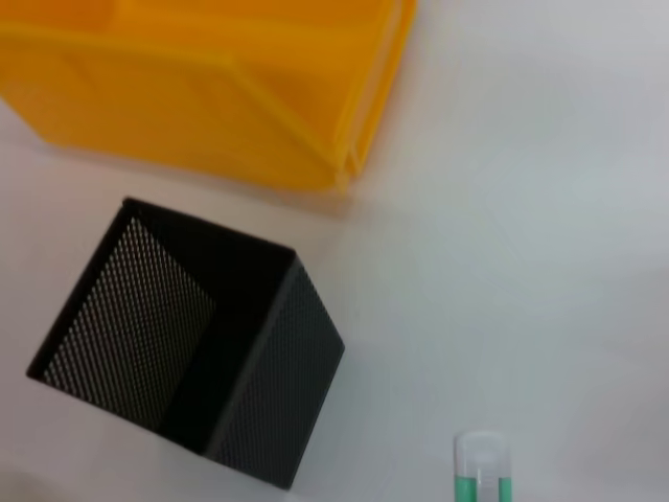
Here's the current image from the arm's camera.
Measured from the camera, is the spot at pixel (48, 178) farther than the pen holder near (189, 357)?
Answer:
yes
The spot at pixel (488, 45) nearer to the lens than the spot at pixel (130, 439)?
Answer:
no
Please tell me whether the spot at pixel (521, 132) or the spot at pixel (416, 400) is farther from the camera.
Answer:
spot at pixel (521, 132)
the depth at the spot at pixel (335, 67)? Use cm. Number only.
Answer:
38.1
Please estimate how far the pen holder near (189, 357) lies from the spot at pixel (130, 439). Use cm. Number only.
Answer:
4.8
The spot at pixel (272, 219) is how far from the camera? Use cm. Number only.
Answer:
34.6
